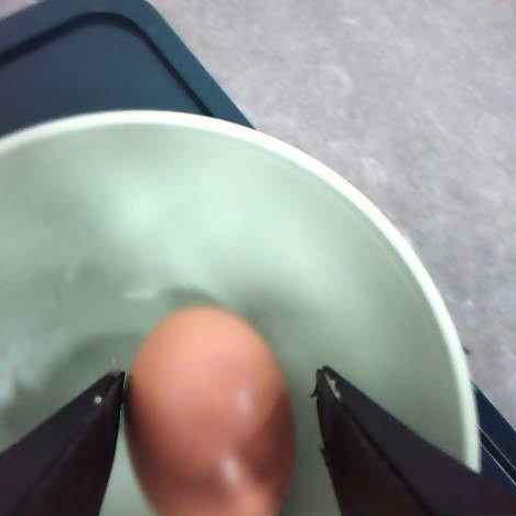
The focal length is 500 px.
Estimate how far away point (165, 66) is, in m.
0.19
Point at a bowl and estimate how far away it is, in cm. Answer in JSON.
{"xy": [18, 275], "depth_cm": 12.7}
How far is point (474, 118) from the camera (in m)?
0.21
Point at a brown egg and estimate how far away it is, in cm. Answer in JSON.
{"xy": [208, 429], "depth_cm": 10.4}
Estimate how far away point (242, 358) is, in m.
0.11
